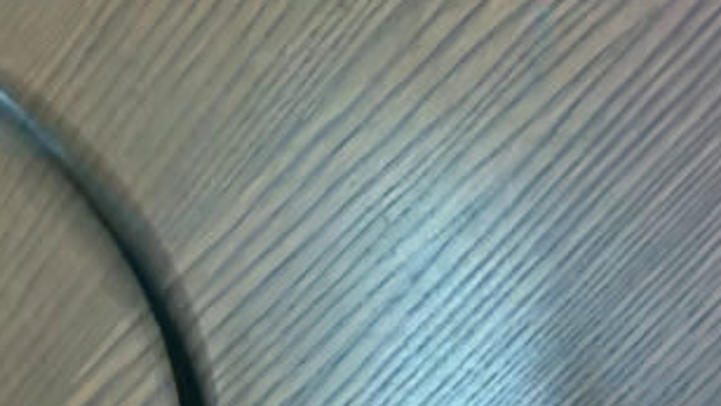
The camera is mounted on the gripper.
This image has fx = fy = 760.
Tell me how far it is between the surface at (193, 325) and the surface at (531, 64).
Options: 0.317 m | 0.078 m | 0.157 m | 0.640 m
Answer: 0.157 m
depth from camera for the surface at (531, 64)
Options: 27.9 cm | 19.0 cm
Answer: 27.9 cm
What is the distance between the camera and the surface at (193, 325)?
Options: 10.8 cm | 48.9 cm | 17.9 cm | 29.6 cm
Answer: 29.6 cm
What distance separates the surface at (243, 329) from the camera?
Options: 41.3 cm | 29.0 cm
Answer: 29.0 cm
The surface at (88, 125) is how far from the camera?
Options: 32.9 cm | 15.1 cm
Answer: 32.9 cm
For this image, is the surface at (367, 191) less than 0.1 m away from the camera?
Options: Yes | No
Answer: No
